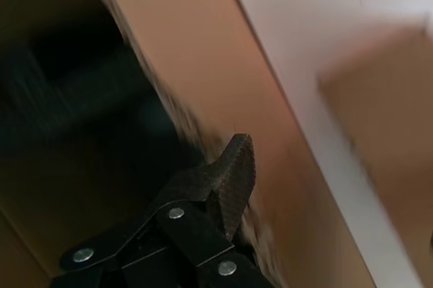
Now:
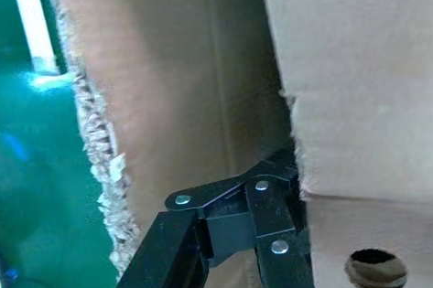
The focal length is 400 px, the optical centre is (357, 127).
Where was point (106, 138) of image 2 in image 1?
out of view
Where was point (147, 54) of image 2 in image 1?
out of view
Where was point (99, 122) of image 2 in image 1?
out of view
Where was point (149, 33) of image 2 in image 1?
out of view
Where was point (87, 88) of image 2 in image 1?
out of view
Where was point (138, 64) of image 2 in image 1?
out of view
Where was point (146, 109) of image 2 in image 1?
out of view
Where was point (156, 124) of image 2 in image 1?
out of view
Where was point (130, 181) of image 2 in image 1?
out of view
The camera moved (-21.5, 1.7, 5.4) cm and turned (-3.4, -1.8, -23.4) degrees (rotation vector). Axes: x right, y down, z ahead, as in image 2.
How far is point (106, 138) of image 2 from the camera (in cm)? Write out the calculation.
In image 1: out of view, so can't triangulate
Estimated depth ≈ 22.6 cm
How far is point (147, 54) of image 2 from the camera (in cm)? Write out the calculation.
In image 1: out of view, so can't triangulate
Estimated depth ≈ 25.6 cm
